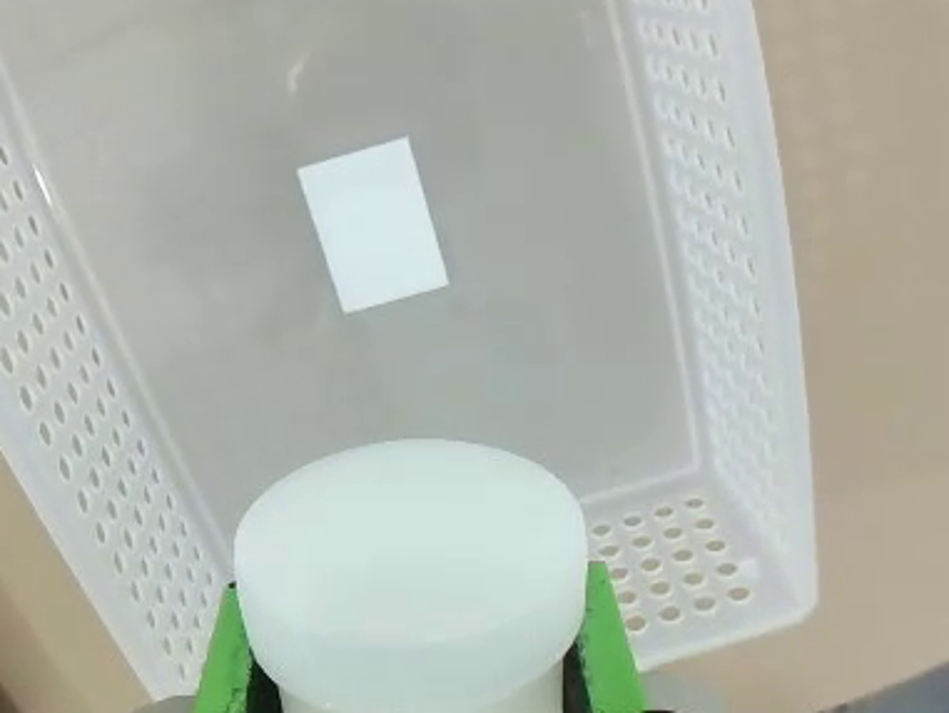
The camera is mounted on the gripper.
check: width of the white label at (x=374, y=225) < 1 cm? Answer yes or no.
no
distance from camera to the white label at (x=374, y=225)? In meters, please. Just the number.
0.280
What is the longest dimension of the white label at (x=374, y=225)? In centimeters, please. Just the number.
5.1
